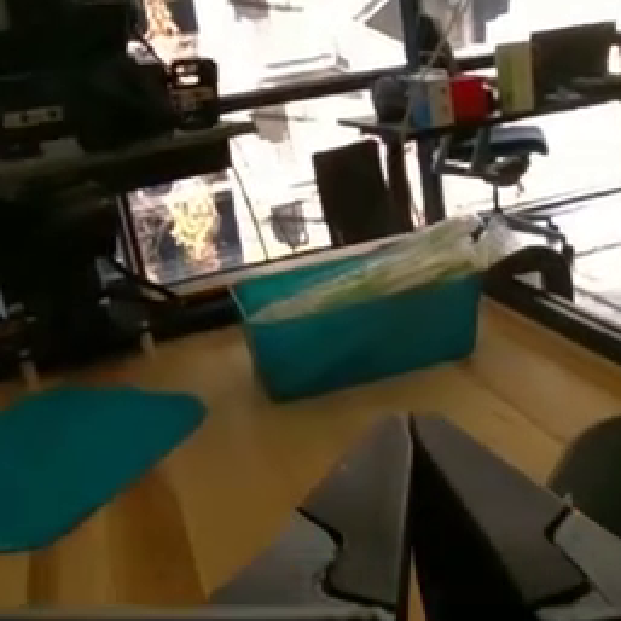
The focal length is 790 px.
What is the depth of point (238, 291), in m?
0.66
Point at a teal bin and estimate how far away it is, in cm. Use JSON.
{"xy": [363, 341], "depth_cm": 58.4}
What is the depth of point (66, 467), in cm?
53.0
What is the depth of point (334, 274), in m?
0.64
